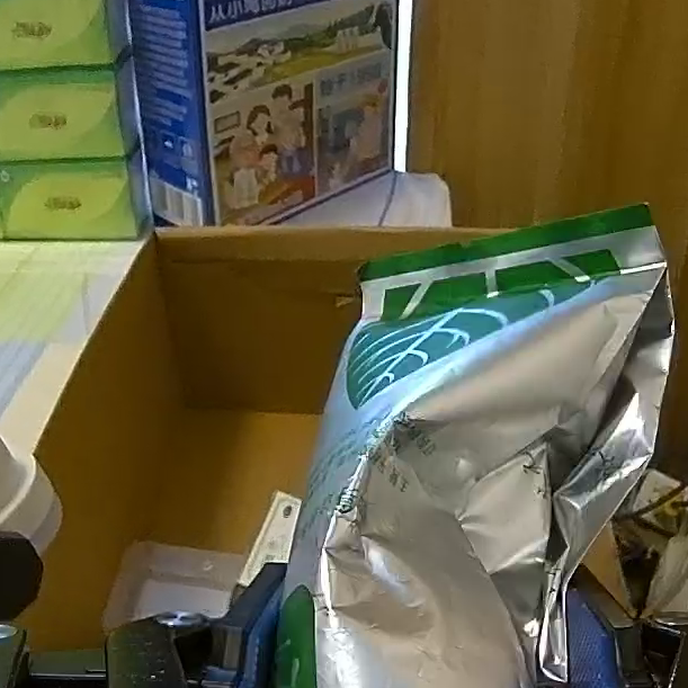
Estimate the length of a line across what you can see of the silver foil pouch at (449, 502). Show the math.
Actual size ≈ 4.6 cm
Endpoints: (310, 470), (595, 537)
Apparent size = √((595 - 310)² + (537 - 470)²) = 293 px
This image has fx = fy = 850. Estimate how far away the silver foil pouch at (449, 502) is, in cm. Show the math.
Distance = focal length · actual size / apparent size = 850 · 4.6 / 293 = 13.3 cm
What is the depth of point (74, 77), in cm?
59.1
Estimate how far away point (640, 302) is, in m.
0.149
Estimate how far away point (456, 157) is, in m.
0.793
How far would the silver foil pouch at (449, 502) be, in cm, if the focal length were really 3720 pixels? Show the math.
Distance = focal length · actual size / apparent size = 3720 · 4.6 / 293 = 58.4 cm
